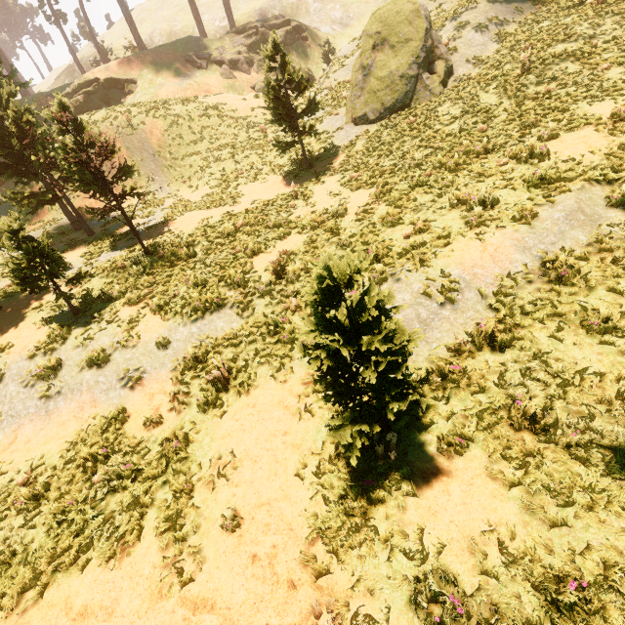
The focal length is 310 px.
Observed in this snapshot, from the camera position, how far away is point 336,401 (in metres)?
5.34

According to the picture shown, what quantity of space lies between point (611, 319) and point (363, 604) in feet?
19.4

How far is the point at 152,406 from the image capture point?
822 cm

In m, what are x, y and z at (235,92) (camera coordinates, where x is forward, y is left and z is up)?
(33.91, 8.32, 23.89)

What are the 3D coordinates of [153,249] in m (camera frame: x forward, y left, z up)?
(13.85, 7.03, 2.79)

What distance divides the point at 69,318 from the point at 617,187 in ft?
53.1

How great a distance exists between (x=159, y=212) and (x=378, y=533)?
69.6 ft

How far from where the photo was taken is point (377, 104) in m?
17.0

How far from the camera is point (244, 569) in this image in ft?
15.6

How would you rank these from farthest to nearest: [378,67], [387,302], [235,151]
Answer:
[235,151], [378,67], [387,302]

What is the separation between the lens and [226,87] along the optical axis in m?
33.5

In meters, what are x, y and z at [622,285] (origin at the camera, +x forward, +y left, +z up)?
(5.68, -5.64, 0.49)

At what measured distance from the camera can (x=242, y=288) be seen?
1025 centimetres

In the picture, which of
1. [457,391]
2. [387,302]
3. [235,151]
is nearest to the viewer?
[387,302]

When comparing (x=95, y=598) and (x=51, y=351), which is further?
(x=51, y=351)

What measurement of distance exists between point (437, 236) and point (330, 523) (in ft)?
22.4

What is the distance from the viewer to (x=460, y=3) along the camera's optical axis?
19.2m

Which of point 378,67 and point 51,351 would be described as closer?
point 51,351

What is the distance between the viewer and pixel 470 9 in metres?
16.9

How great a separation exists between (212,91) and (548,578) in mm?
41111

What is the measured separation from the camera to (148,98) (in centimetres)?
3072

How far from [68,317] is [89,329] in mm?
1547

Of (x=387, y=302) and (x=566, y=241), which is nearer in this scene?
(x=387, y=302)
